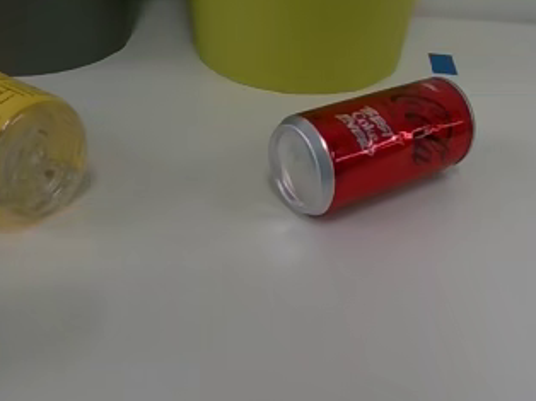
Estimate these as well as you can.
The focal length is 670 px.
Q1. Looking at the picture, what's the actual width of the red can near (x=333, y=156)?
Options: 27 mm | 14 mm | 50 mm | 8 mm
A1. 50 mm

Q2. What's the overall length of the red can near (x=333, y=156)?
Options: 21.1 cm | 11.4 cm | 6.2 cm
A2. 11.4 cm

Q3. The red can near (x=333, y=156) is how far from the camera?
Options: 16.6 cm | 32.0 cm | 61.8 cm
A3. 32.0 cm

